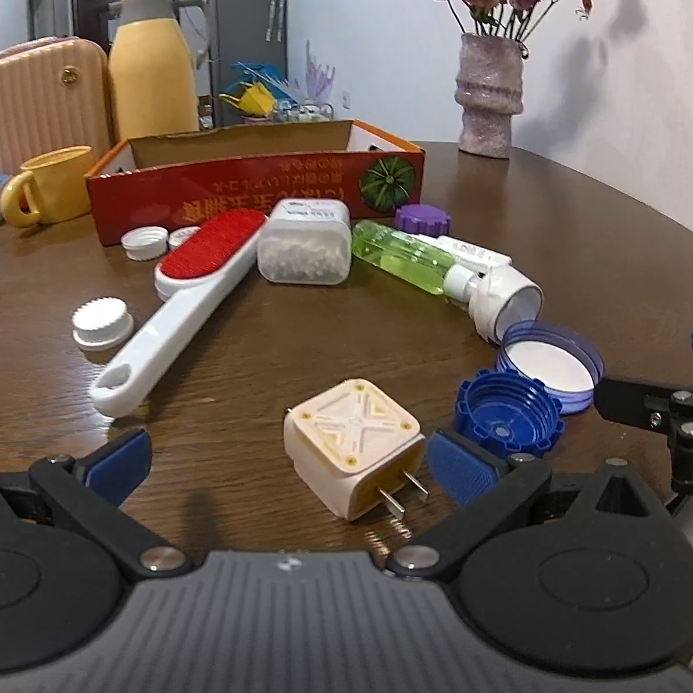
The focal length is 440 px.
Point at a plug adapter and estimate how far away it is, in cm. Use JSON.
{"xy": [356, 447], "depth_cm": 15.0}
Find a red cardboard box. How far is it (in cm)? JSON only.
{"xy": [171, 182], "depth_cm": 36.7}
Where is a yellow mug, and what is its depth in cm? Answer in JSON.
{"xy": [52, 182], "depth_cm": 43.6}
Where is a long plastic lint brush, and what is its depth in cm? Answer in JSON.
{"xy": [207, 266], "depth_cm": 28.1}
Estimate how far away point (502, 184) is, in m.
0.564
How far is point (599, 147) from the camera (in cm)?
64.6
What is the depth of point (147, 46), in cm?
52.3
